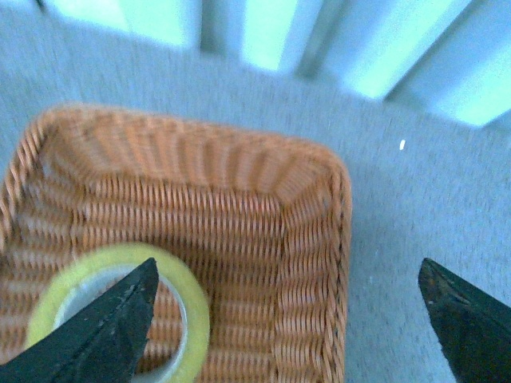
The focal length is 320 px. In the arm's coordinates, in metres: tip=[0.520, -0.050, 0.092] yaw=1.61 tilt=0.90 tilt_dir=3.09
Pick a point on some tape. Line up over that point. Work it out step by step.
Tape: at (198, 306)
Going straight down, the gripper lands at: (236, 298)
Gap right in the picture ≈ -0.029 m
Gap up in the picture ≈ -0.009 m
Picture right, in the arm's axes = (cos(yaw), sin(yaw)) = (cos(1.61), sin(1.61)) = (-0.039, 0.999)
Picture up, in the arm's axes = (-sin(yaw), cos(yaw)) = (-0.999, -0.039)
Move = gap right × picture right + gap up × picture up = -0.029 × (-0.039, 0.999) + (-0.009) × (-0.999, -0.039) = (0.010, -0.029) m
Goal = tip + move = (0.520, -0.050) + (0.010, -0.029) = (0.530, -0.079) m
Length of the move = √(0.010² + (-0.029)²) = 0.031 m
Lined up before moving (within 0.02 m)? 0.031 ≥ 0.02, so no
